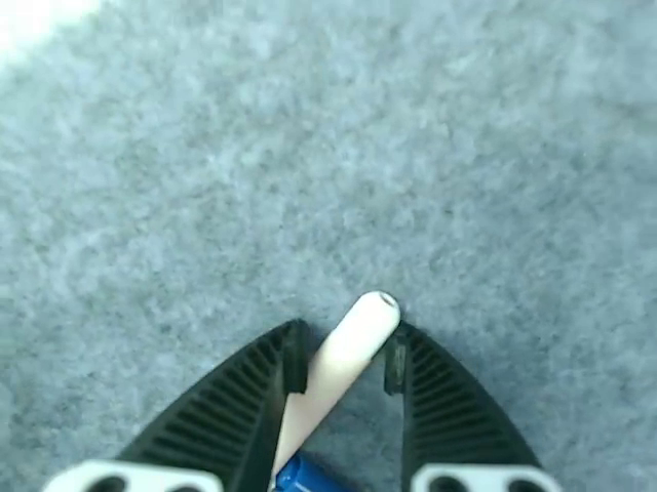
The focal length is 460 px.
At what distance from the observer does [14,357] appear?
0.11 metres

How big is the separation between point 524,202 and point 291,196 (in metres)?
0.05

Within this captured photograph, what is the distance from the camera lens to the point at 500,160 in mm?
93

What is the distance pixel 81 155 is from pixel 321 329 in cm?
6.3

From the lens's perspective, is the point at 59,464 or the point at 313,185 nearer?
the point at 313,185

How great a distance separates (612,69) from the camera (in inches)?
3.37

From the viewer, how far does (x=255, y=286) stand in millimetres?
106

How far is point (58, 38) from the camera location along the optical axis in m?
0.08

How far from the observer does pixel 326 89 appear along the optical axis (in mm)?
87

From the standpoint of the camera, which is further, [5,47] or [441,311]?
[441,311]

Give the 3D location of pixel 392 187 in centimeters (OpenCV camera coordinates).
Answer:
(1.1, -1.2, 9.5)

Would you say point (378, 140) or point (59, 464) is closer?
point (378, 140)

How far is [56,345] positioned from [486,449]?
100 millimetres

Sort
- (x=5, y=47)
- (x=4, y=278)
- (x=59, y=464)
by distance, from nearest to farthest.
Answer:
(x=5, y=47) → (x=4, y=278) → (x=59, y=464)

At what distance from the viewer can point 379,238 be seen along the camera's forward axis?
0.10 metres

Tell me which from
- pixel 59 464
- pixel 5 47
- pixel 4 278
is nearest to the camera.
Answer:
pixel 5 47

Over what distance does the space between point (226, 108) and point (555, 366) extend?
0.10 meters

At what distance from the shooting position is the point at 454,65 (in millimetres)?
85

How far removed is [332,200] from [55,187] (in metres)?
0.06

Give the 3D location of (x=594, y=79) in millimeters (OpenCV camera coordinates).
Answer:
(47, -31, 86)

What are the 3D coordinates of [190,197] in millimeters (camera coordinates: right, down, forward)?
(-31, -10, 96)

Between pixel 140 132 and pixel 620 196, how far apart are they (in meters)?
0.10

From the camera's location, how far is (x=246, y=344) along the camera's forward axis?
108mm
